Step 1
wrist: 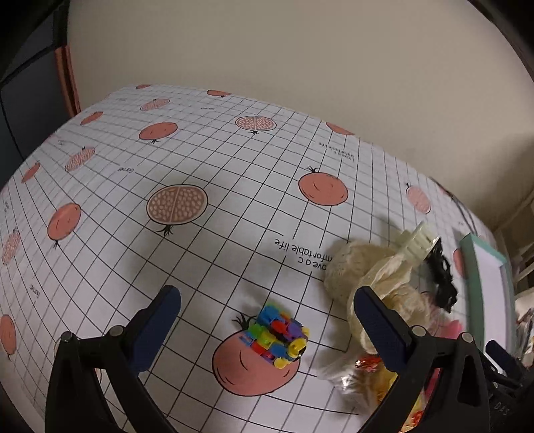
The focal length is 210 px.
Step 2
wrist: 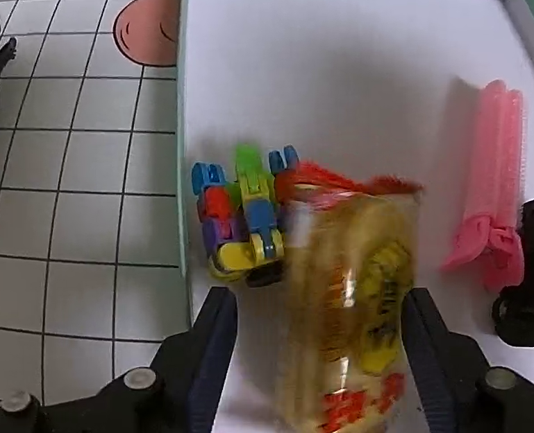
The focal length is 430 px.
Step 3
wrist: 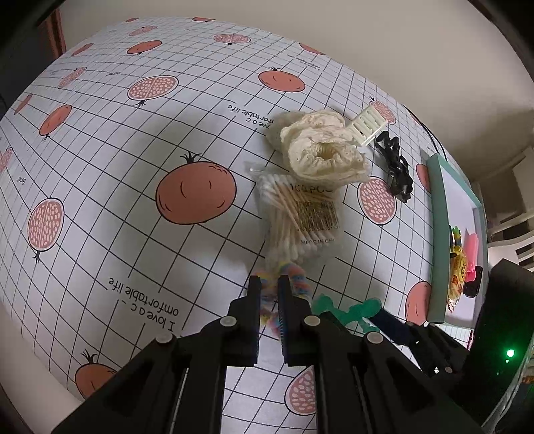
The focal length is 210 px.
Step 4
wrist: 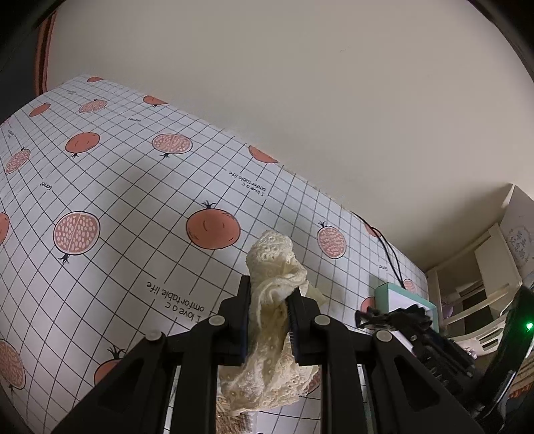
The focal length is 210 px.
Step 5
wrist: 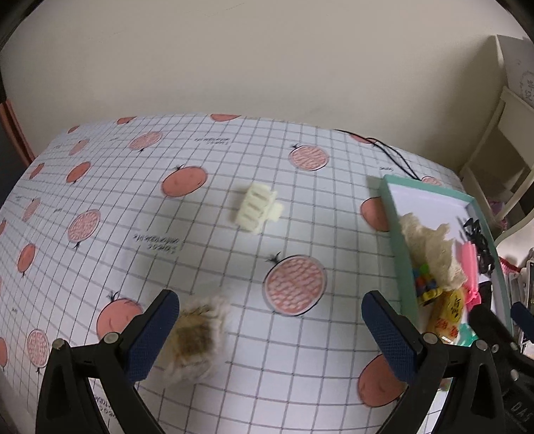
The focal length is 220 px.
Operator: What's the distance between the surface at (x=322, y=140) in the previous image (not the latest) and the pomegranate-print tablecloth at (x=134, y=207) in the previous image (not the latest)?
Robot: 379 millimeters.
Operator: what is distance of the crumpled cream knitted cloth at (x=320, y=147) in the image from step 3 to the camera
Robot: 165 millimeters.
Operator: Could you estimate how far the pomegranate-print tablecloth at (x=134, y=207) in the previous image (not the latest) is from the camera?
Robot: 218 millimeters.
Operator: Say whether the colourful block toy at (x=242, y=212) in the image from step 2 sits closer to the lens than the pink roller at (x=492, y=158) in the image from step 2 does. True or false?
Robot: True.
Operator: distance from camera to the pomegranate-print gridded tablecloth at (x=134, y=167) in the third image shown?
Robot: 160 millimeters.
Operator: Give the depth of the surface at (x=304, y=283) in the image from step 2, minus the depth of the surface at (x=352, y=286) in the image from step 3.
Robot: -58 millimeters.
